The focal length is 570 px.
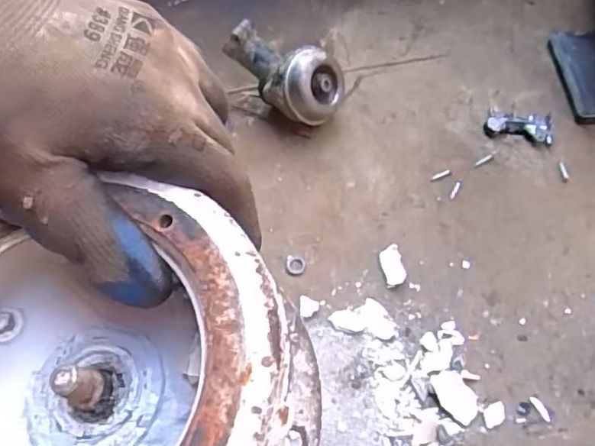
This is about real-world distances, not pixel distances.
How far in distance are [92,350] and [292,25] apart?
556 mm

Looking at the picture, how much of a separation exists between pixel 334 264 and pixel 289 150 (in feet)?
0.47

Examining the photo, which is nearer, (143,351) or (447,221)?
(143,351)

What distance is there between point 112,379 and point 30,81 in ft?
0.38

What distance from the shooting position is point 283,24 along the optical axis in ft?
2.30

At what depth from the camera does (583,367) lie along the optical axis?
447 millimetres

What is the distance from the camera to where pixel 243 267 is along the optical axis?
197 millimetres

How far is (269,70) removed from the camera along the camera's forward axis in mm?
578

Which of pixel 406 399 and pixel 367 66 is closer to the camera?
pixel 406 399

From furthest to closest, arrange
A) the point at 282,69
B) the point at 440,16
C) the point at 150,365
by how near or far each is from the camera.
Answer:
the point at 440,16
the point at 282,69
the point at 150,365

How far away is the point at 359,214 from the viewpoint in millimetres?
543

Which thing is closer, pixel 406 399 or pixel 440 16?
pixel 406 399

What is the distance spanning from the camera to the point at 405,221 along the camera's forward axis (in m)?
0.53

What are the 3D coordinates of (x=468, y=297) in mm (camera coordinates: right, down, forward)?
(146, 64, 486)

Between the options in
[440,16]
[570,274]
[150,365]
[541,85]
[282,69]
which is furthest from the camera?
[440,16]

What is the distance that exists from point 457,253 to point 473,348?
0.290ft

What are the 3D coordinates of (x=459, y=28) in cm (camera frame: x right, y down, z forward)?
(19.0, -22.8, 66.7)

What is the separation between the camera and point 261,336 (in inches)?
7.27

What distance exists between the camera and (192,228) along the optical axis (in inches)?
7.98

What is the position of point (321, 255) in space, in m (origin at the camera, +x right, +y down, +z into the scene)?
(0.022, 0.030, 0.524)

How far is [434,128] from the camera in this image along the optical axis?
1.927 ft

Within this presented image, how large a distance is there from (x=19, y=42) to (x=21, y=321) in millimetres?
118

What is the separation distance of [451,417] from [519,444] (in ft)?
0.17
